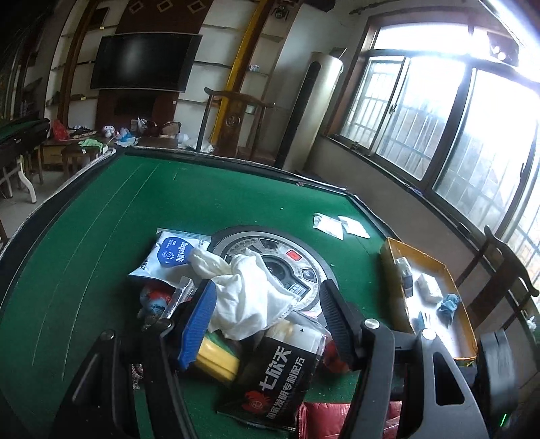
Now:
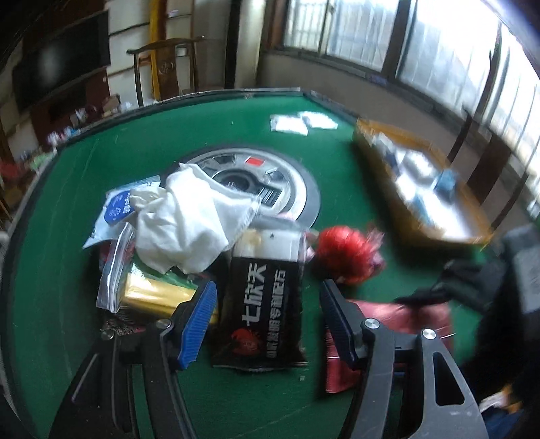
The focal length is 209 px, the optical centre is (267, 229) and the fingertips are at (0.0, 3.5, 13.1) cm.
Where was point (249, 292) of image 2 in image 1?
[272, 367]
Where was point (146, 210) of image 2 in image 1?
[216, 281]
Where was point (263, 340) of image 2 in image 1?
[271, 404]
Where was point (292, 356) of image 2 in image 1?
[286, 421]
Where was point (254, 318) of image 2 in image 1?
[270, 386]
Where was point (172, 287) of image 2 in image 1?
[214, 345]
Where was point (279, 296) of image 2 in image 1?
[295, 375]
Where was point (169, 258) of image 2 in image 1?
[220, 324]
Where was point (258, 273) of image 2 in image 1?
[283, 355]
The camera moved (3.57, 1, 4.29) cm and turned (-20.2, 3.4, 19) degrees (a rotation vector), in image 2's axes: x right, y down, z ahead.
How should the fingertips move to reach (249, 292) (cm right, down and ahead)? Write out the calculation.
Match in image 1: (272, 367)
Lens distortion: too large to triangulate
Estimated depth: about 13.6 cm
Right of the camera: about -1.2 cm
Down from the camera: about 4.3 cm
From the fingertips = (right, down, depth) - fingertips = (-1.2, 4.3, 13.6) - (0.0, 3.5, 13.1) = (-1.2, 0.8, 0.5) cm
Between the fingers? yes
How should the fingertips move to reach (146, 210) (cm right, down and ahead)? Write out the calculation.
Match in image 1: (216, 281)
Lens distortion: too large to triangulate
Estimated depth: about 13.8 cm
Right of the camera: about -9.1 cm
Down from the camera: about -1.4 cm
From the fingertips = (right, down, depth) - fingertips = (-9.1, -1.4, 13.8) - (0.0, 3.5, 13.1) = (-9.1, -4.9, 0.7) cm
Between the fingers? no
